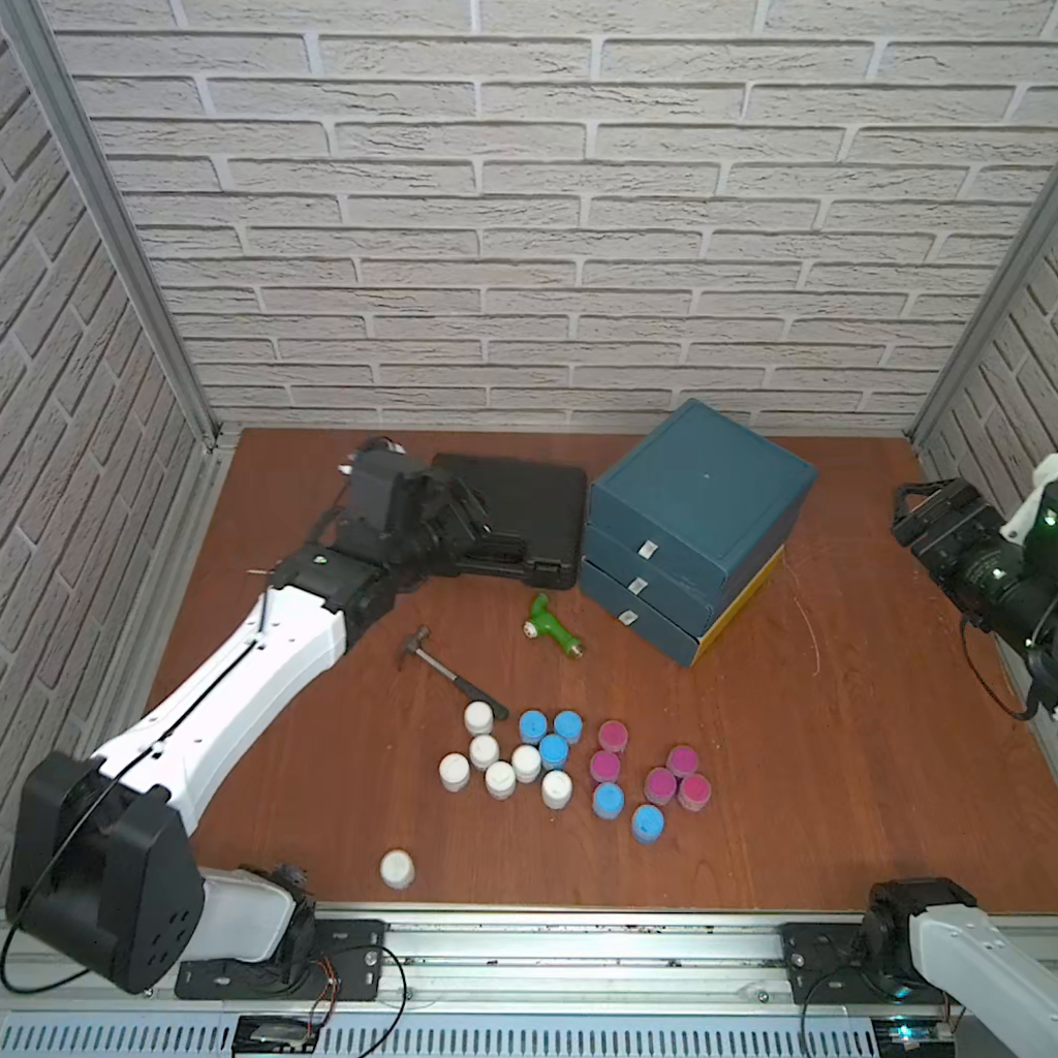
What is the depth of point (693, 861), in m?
0.826
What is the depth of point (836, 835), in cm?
84.2
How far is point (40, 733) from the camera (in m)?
0.856
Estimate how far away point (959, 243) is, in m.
1.009
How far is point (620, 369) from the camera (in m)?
1.184
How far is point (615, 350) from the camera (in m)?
1.149
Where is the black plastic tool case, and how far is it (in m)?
(476, 515), 0.749 m
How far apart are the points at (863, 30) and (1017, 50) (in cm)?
17.8
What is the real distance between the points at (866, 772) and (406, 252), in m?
0.883
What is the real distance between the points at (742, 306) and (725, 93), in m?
0.304
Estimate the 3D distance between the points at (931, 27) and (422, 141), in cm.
57.9
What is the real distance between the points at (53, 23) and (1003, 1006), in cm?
125.9
